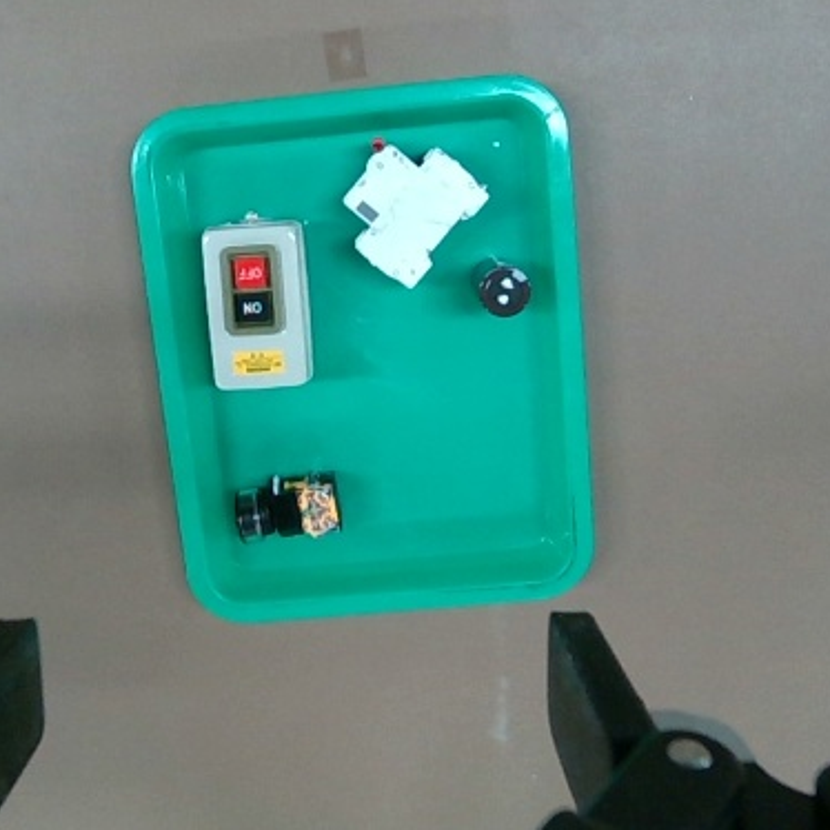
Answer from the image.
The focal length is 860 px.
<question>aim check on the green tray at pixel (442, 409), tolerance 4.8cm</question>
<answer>no</answer>
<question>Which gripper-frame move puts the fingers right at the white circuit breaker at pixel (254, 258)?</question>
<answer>left 4.8cm, up 6.0cm and forward 34.5cm</answer>
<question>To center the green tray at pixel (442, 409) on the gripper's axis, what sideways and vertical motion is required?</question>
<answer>right 6.8cm and down 4.0cm</answer>
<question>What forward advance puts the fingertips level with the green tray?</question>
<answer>39.9cm</answer>
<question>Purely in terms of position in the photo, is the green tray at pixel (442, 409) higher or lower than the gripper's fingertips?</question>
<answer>higher</answer>
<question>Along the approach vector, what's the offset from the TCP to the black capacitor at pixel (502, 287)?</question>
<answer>34.2cm</answer>
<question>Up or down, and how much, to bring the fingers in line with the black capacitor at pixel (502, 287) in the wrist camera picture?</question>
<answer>up 4.4cm</answer>
